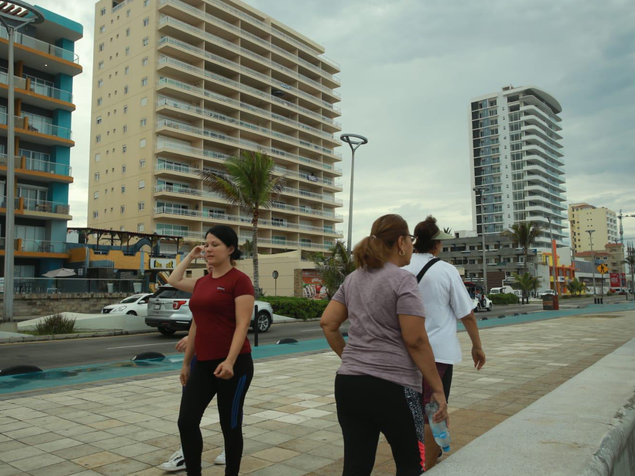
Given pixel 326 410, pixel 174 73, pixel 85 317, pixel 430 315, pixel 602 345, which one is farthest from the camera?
pixel 174 73

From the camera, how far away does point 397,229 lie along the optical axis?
9.22 ft

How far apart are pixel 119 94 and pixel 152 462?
60.6m

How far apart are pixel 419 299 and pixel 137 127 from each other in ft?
187

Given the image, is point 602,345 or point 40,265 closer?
point 602,345

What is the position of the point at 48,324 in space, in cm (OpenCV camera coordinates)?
(-895, 288, 1649)

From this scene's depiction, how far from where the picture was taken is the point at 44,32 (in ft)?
107

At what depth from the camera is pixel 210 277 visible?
3440 millimetres

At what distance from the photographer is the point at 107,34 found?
6080 cm

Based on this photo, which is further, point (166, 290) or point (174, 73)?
point (174, 73)

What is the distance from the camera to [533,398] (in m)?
6.39

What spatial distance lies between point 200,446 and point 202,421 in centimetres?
226

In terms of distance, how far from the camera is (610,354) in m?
5.70

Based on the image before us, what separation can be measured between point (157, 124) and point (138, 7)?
48.6ft

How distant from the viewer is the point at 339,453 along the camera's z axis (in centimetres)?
429

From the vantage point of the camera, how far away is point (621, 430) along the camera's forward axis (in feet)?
8.56

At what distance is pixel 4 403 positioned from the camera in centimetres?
614

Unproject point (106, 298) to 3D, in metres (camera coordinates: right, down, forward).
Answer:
(-11.37, 3.24, 26.77)

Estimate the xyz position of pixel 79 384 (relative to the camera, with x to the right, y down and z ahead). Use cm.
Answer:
(-359, 221, 749)

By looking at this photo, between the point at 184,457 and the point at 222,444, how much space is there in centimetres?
105

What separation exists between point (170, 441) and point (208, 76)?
2226 inches

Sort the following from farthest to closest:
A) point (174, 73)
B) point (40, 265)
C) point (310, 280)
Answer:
point (174, 73) → point (310, 280) → point (40, 265)

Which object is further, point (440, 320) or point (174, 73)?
point (174, 73)
